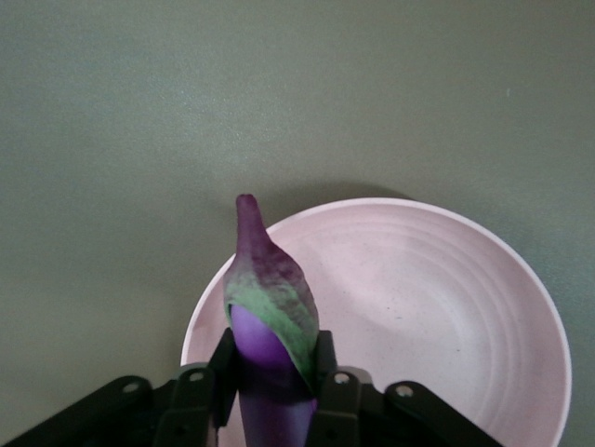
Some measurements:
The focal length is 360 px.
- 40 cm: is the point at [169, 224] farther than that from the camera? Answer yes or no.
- no
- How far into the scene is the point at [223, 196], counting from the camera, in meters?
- 0.198 m
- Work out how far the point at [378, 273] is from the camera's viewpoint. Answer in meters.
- 0.195 m
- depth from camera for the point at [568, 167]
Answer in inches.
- 7.5 in
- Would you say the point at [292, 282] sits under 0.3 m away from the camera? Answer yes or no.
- yes
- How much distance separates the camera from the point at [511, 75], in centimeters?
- 18.6 cm
